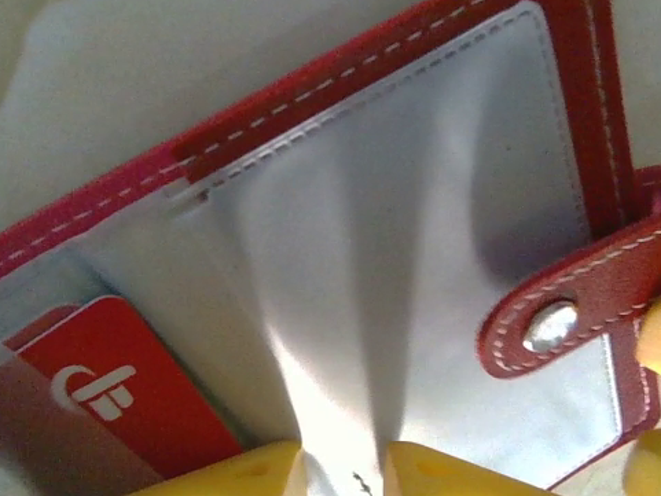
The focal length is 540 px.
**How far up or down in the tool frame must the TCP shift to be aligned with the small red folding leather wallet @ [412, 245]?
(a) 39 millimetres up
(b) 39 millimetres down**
a

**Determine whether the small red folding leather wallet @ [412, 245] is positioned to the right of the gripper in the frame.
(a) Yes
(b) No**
a

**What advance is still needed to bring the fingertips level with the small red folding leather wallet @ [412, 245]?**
8 millimetres

